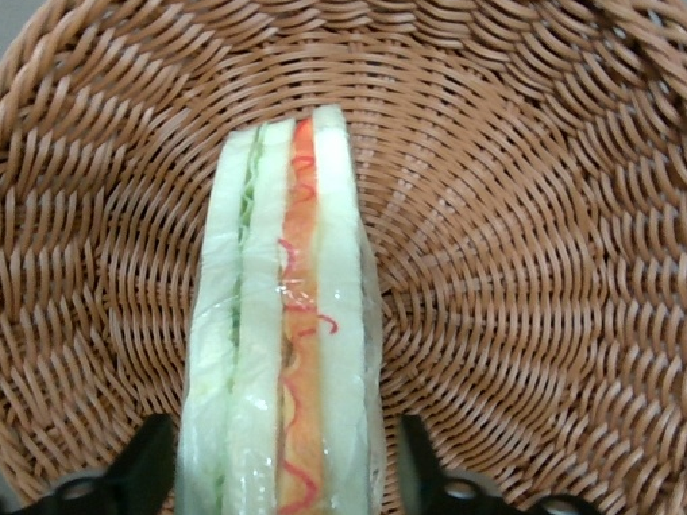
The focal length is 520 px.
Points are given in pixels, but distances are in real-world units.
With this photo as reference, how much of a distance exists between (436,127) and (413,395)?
4.53 inches

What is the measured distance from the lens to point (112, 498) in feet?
0.36

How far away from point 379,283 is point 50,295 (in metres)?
0.14

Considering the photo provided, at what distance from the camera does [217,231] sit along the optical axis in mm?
166

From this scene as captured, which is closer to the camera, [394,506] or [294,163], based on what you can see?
[294,163]

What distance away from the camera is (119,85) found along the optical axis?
0.633 feet

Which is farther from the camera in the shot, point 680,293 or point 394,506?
point 394,506

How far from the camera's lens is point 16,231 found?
197 mm

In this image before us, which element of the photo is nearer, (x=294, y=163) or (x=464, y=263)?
(x=294, y=163)

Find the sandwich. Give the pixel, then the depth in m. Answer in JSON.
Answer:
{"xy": [285, 328], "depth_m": 0.143}

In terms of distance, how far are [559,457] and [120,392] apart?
196 millimetres

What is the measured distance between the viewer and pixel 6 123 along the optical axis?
174 mm

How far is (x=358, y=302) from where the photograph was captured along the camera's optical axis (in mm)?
148

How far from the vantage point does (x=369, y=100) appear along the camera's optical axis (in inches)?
8.29

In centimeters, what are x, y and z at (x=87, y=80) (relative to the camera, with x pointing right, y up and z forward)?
(-9.1, 6.3, 18.4)

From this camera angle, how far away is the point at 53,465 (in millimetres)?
208

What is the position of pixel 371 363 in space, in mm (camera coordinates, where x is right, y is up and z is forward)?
(8, -31, 150)

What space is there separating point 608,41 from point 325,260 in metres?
0.12
